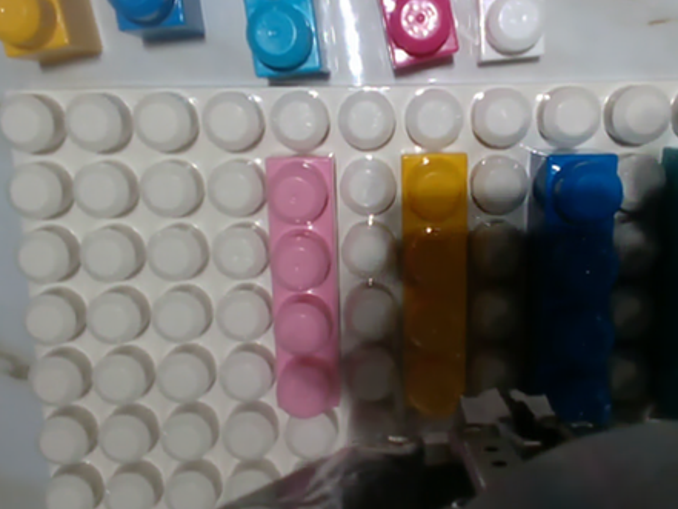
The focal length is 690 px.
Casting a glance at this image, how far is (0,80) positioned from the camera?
0.37 meters

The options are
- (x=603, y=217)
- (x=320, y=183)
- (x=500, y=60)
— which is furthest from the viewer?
(x=500, y=60)

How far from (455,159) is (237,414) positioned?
0.564 ft

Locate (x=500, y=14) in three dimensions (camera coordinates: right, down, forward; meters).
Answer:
(0.074, -0.110, 0.317)

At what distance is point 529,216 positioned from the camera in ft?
1.10

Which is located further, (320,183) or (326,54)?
(326,54)

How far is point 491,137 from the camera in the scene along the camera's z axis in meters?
0.32

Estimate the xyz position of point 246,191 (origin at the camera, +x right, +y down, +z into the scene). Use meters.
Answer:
(-0.044, -0.030, 0.336)

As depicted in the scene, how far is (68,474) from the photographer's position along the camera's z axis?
0.38m

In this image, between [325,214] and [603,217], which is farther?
[325,214]

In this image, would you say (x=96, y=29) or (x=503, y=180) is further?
(x=96, y=29)

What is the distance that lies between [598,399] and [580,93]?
5.54 inches

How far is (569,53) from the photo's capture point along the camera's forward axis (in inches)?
13.67

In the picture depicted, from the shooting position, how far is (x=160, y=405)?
0.38 meters

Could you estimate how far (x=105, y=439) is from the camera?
0.37 m

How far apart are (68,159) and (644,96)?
0.28 metres

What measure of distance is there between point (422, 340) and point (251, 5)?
0.573 ft

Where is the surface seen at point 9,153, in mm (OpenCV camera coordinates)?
(-173, -53, 379)

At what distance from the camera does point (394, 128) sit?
1.091 ft

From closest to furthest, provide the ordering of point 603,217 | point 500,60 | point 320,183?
point 603,217 < point 320,183 < point 500,60

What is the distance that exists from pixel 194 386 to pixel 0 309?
123mm

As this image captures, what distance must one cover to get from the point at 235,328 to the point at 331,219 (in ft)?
0.24

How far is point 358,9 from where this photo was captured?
1.153ft
